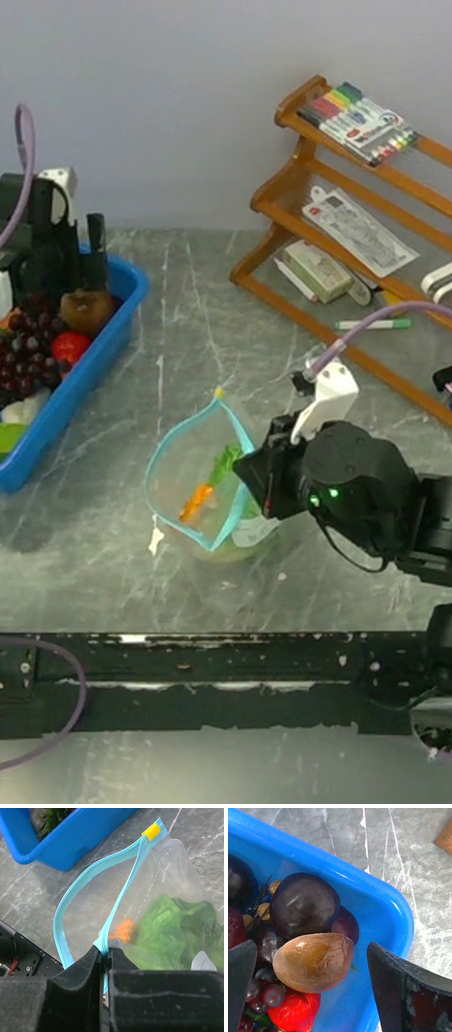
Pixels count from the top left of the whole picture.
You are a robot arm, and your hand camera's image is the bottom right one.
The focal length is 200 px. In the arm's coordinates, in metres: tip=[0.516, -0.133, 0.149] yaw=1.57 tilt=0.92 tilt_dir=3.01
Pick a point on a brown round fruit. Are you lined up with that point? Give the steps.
Brown round fruit: at (314, 961)
Spot straight below the gripper: (308, 943)
Offset right in the image ~ 0.004 m
Offset up in the image ~ -0.015 m
Image right, in the arm's axes = (cos(yaw), sin(yaw)) = (cos(1.57), sin(1.57)) = (0.001, 1.000)
Image up, in the arm's axes = (-sin(yaw), cos(yaw)) = (-1.000, 0.001)
Move = offset right * image right + offset up * image up = 0.004 * (0.001, 1.000) + (-0.015) * (-1.000, 0.001) = (0.015, 0.004) m
Target = tip + move = (0.516, -0.133) + (0.015, 0.004) = (0.531, -0.129) m
Distance to move = sqrt(0.015**2 + 0.004**2) = 0.016 m
Lined up (within 0.02 m)? 0.016 < 0.02, so yes
